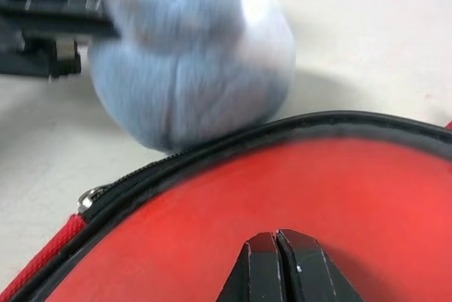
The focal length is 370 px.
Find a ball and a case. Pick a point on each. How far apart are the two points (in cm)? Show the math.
Ball: pixel (191, 60), depth ≈ 11.4 cm
Case: pixel (421, 250), depth ≈ 10.0 cm
Offset across the image ≈ 8.7 cm
Depth offset = 11.4 - 10.0 = 1.4 cm
Distance = sqrt(offset across the image^2 + depth offset^2) = sqrt(8.7^2 + 1.4^2) = 8.8 cm
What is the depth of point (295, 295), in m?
0.07
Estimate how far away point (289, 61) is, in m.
0.13
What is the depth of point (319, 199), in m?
0.12
